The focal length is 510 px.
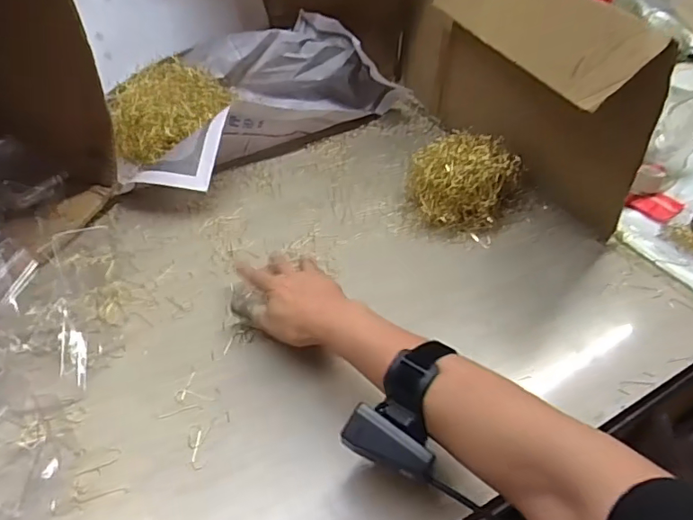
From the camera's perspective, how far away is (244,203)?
2.304 ft

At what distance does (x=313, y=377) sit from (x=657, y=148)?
65.9 centimetres

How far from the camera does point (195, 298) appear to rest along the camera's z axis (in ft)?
1.88

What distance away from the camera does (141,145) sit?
0.76 meters

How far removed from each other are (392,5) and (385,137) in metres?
0.28

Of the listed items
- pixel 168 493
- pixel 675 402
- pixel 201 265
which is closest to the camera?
pixel 168 493

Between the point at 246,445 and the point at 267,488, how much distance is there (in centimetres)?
4.4

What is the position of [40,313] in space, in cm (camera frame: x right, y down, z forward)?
(-32.5, 5.7, 54.0)

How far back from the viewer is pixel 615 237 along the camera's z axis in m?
0.66

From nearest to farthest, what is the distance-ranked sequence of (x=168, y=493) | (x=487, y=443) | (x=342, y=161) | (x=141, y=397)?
1. (x=487, y=443)
2. (x=168, y=493)
3. (x=141, y=397)
4. (x=342, y=161)

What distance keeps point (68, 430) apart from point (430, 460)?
32.0 centimetres

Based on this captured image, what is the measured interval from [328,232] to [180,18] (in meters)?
0.50

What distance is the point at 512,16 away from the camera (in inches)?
24.74

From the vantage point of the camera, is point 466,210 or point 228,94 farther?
point 228,94

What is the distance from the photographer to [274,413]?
1.519 ft

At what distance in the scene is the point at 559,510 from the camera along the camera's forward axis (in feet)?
0.99

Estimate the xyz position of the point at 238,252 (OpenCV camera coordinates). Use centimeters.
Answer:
(-13.4, -0.9, 62.9)

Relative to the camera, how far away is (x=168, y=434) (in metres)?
0.45

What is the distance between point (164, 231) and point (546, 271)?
49.6 cm

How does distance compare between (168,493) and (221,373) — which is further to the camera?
(221,373)

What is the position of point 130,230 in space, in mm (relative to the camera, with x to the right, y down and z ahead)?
(-280, -38, 659)

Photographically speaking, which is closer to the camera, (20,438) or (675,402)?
(20,438)

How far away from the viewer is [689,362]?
20.58 inches
